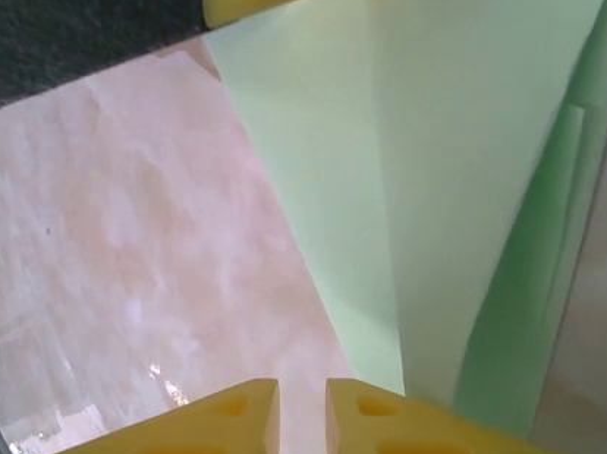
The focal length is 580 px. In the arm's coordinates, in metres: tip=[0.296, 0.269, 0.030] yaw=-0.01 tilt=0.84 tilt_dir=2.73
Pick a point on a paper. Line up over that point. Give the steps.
Paper: at (399, 94)
Spot straight below the gripper: (381, 366)
Gap right in the picture ≈ 0.001 m
Gap up in the picture ≈ 0.050 m
Picture right, in the arm's axes = (cos(yaw), sin(yaw)) = (cos(-0.01), sin(-0.01)) = (1.000, -0.010)
Picture up, in the arm's axes = (-sin(yaw), cos(yaw)) = (0.010, 1.000)
Move = gap right * picture right + gap up * picture up = 0.001 * (1.000, -0.010) + 0.050 * (0.010, 1.000) = (0.002, 0.050) m
New position = tip + move = (0.296, 0.269) + (0.002, 0.050) = (0.298, 0.319) m
Distance to move = sqrt(0.002^2 + 0.050^2) = 0.050 m
Lined up to begin with (within 0.02 m)? 0.050 >= 0.02, so no
